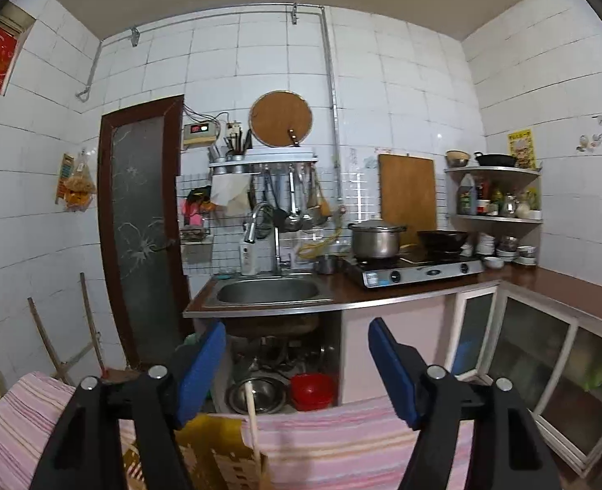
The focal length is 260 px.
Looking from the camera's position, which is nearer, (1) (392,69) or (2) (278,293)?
(2) (278,293)

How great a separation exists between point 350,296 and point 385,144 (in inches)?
40.72

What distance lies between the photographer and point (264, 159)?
52.73 inches

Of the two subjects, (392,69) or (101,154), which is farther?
(392,69)

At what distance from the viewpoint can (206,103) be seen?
4.327ft

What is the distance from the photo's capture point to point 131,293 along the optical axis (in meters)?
1.432

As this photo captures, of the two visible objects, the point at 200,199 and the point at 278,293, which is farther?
the point at 200,199

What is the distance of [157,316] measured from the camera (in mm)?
1473

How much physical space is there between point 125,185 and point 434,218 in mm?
2066

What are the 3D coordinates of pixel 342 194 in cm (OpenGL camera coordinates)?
(24.2, 29.3, -145.8)

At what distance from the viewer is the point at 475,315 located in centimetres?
107.3

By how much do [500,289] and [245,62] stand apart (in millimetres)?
2016

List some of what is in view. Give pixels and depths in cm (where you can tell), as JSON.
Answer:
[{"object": "chopstick", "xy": [252, 417]}, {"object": "yellow basket", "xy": [216, 458], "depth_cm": 19.1}]

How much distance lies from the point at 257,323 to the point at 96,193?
141.0 cm

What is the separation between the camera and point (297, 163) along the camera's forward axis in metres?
1.383

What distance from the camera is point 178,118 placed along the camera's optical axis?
4.286 ft

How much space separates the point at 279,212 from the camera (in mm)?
1311

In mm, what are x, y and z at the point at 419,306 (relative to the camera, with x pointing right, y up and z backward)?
(552, -280, -1068)
